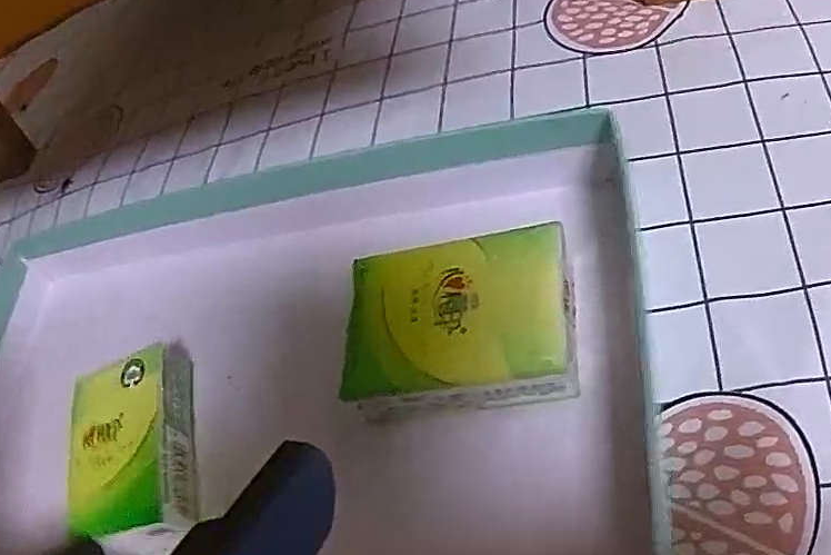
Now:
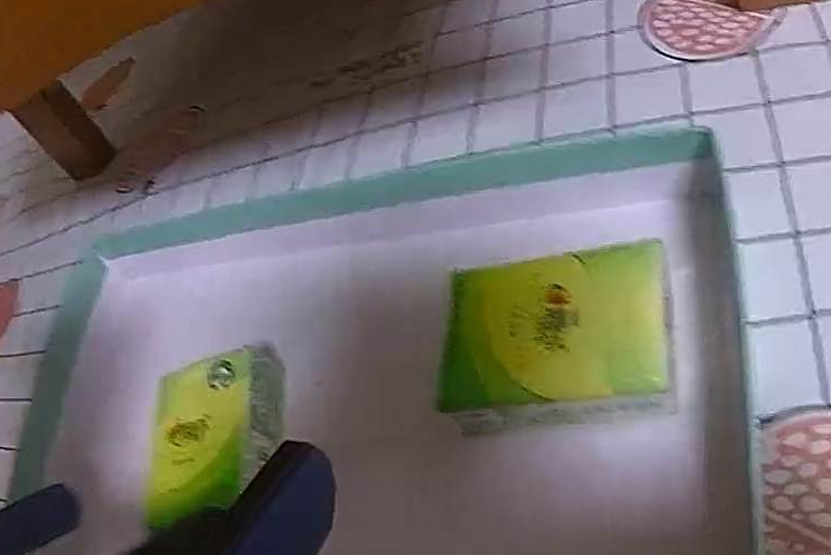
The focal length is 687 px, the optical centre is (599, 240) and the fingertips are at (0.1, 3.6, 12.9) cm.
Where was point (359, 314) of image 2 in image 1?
[266, 306]
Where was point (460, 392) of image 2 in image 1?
[363, 379]
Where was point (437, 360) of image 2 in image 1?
[341, 349]
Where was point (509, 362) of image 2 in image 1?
[410, 347]
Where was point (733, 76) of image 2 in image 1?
[635, 67]
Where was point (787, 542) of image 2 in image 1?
[684, 530]
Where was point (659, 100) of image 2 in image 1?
[560, 91]
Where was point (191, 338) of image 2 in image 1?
[106, 337]
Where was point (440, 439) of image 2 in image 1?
[346, 428]
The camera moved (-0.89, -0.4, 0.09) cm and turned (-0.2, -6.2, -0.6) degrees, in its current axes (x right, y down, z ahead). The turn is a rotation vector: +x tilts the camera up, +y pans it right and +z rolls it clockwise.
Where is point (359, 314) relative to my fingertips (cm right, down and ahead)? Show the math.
Same point in image 1: (266, 306)
Lens distortion: too large to triangulate
Depth by eye ≈ 23.5 cm
Right of the camera ≈ -8.6 cm
Down from the camera ≈ 2.6 cm
Offset = (right, down, depth) - fingertips = (-8.6, 2.6, 23.5) - (0.1, 3.6, 12.9) = (-8.7, -1.0, 10.6) cm
Between the fingers? no
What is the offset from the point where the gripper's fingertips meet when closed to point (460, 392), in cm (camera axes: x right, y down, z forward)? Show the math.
Same point in image 1: (363, 379)
Lens distortion: too large to triangulate
Depth by eye ≈ 20.2 cm
Right of the camera ≈ -4.2 cm
Down from the camera ≈ 4.6 cm
Offset = (right, down, depth) - fingertips = (-4.2, 4.6, 20.2) - (0.1, 3.6, 12.9) = (-4.3, 1.0, 7.3) cm
Between the fingers? no
